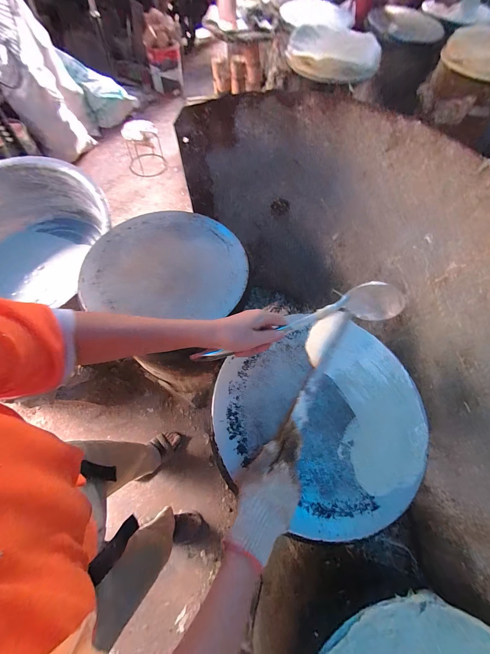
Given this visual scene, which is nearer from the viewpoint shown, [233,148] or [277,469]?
[277,469]

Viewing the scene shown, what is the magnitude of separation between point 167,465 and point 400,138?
139.2 cm

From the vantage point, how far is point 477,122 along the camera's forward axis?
1203mm

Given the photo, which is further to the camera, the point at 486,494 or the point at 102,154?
the point at 102,154

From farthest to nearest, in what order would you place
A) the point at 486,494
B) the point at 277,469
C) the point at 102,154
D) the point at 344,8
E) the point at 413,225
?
the point at 102,154 → the point at 344,8 → the point at 413,225 → the point at 486,494 → the point at 277,469

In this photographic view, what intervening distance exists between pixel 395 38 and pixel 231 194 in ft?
3.651

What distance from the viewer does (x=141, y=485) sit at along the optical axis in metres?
1.106

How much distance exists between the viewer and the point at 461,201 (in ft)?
2.011

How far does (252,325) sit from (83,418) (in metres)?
1.205

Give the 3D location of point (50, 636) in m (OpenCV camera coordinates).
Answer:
(-0.138, 0.219, 0.184)

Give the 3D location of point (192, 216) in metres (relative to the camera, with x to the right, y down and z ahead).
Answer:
(-0.135, -0.283, 0.664)

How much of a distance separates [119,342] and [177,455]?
1.000 metres

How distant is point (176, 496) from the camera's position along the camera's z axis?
110.3cm

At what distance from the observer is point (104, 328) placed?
0.332m

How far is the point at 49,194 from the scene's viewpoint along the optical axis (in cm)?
88.6

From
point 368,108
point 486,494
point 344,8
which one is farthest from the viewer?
point 344,8

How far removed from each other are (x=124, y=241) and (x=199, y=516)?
1084 millimetres

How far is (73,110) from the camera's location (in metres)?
2.001

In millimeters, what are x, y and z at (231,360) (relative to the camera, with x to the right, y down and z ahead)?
(-26, 63, 497)

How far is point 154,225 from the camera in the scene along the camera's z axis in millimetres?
646

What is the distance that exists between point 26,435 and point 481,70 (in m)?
1.818

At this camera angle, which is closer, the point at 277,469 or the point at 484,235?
the point at 277,469

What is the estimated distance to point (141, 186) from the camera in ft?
6.107
